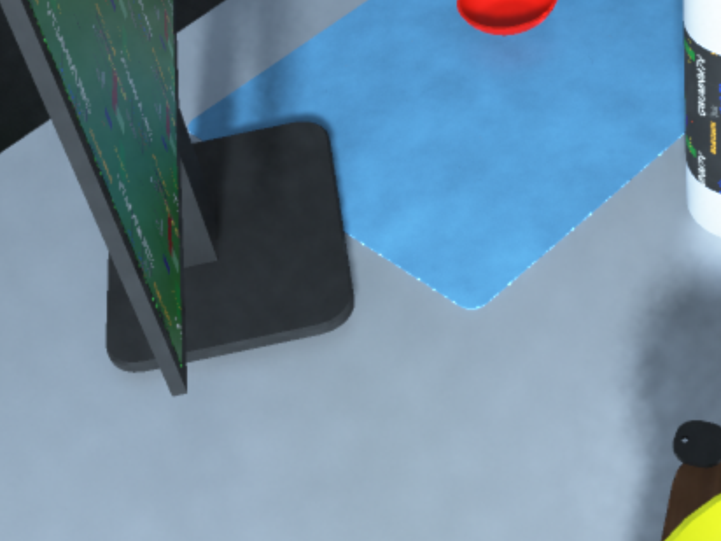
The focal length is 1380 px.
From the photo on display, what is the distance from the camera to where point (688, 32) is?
32.70 inches

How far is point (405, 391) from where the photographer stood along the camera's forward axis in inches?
34.58

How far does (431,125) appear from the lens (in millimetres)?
1054

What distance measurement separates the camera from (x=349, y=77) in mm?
1113

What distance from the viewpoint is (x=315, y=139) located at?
105.1cm

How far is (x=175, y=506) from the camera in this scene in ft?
2.784

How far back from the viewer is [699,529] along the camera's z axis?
24.25 inches

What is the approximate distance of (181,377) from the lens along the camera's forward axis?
706 millimetres

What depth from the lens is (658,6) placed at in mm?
1109
